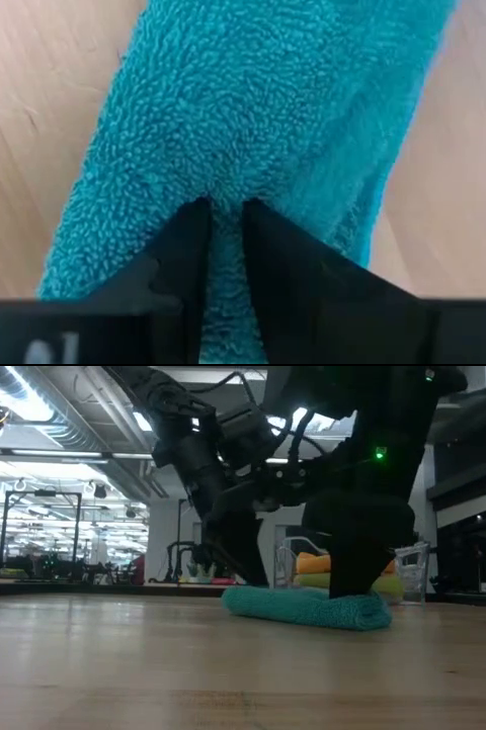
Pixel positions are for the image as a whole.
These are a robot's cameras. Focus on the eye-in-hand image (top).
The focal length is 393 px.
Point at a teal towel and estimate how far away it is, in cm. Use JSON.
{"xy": [291, 89], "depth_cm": 10.1}
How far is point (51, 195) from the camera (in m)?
0.092
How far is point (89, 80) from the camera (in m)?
0.091
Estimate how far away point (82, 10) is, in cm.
8.9
